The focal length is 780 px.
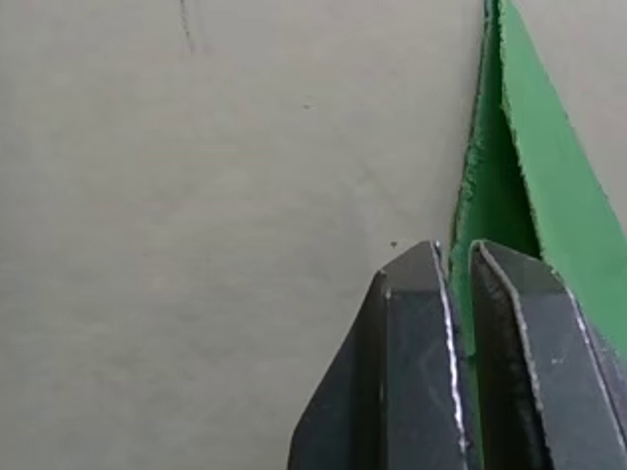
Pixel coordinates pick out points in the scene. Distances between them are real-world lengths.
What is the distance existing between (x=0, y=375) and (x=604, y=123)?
0.147 metres

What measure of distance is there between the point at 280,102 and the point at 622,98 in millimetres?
110

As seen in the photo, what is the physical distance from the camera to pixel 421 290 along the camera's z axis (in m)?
0.083

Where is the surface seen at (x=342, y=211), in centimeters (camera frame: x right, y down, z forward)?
(0.5, -0.4, 12.7)

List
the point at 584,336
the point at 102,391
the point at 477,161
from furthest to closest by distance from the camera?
the point at 477,161 → the point at 102,391 → the point at 584,336

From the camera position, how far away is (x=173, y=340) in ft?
0.336

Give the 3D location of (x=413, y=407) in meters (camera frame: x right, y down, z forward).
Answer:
(0.009, 0.015, 0.067)

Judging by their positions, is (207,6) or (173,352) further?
(207,6)

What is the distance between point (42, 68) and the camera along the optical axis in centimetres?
10.6

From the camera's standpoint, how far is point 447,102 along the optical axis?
0.498ft

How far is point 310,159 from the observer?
12.7cm

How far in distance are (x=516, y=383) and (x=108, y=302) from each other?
0.174 feet

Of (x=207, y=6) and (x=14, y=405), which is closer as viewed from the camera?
(x=14, y=405)

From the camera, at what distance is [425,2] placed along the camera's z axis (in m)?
0.160

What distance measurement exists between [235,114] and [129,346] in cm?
4.0

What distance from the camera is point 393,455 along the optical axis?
63mm

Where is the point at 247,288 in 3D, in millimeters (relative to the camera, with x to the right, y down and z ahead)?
(-9, 7, 111)

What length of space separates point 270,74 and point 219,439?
5.9cm

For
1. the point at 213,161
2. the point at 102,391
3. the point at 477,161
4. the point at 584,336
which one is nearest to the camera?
the point at 584,336

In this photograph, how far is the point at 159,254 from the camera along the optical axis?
4.16 inches

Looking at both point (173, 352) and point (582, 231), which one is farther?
point (582, 231)

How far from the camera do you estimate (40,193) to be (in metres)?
0.100
